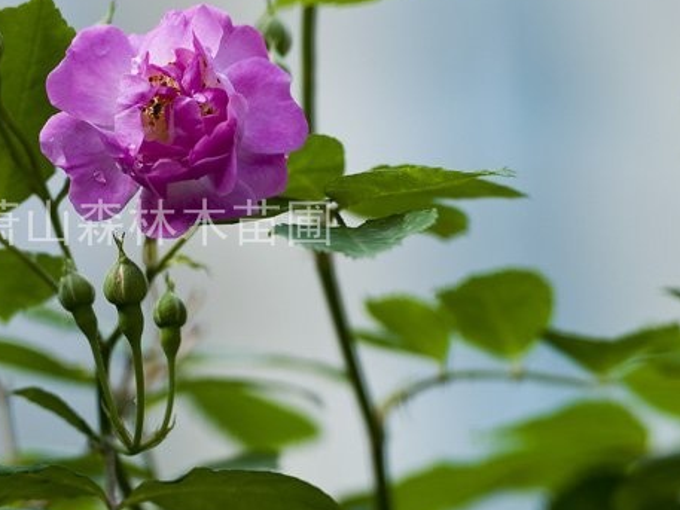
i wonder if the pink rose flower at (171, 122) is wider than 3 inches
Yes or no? no
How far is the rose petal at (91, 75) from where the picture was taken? roughly 11.5 inches
